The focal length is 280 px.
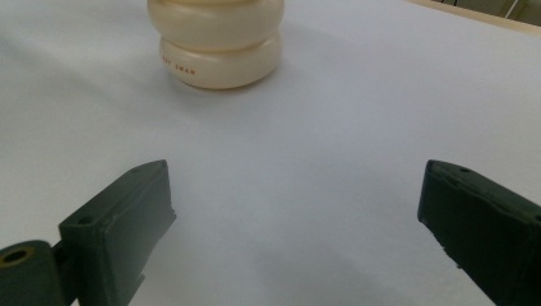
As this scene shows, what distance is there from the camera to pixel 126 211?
0.065 metres

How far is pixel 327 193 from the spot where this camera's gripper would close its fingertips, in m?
0.052

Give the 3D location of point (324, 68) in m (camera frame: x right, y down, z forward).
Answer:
(0.049, -0.075, 0.247)

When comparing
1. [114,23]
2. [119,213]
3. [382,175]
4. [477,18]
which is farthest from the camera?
[477,18]

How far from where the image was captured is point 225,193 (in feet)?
0.510

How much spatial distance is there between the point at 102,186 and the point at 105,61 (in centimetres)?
15.1

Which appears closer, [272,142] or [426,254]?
[426,254]

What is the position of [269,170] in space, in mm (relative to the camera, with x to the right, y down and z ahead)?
(0, 11, 167)

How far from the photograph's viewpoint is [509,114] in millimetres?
204

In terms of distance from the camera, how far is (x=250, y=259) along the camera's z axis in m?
0.130

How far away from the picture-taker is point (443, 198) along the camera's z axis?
8.1 centimetres

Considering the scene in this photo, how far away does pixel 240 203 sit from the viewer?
5.94 inches

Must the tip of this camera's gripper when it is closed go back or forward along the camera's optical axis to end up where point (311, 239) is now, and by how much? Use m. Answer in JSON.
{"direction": "forward", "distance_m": 0.025}

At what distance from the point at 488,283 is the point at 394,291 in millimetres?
59

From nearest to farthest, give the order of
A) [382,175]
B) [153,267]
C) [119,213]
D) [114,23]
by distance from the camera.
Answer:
[119,213]
[153,267]
[382,175]
[114,23]

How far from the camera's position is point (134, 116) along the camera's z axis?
0.200m

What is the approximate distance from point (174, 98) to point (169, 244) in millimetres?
120

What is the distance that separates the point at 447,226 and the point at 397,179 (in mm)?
86

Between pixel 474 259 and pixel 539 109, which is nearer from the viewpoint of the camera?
pixel 474 259

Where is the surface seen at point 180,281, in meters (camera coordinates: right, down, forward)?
(-0.040, 0.057, 0.123)

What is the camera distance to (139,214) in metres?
0.071

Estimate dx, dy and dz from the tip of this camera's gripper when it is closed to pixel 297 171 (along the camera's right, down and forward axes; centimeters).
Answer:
(0.8, 0.5, 5.4)

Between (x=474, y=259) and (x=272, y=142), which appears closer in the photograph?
(x=474, y=259)

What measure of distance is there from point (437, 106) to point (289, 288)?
0.176 metres

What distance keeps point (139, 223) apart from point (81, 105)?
184mm

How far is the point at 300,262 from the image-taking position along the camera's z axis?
0.129 meters

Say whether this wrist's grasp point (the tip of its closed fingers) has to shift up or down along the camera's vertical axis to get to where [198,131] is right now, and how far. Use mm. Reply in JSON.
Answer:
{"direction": "up", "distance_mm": 21}
